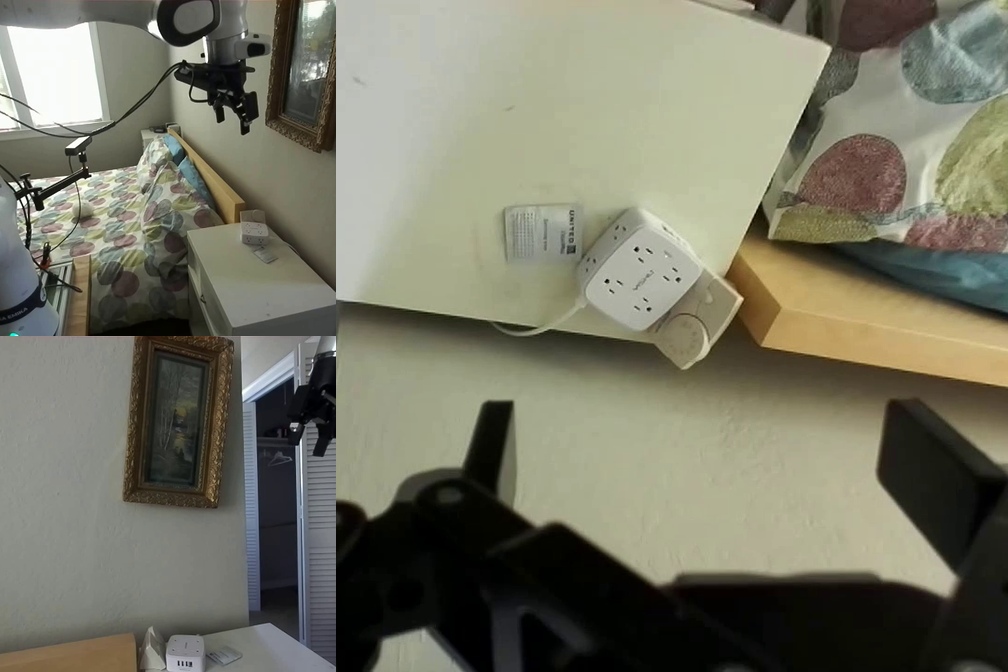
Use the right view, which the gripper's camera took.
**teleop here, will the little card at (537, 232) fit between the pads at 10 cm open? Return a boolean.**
True

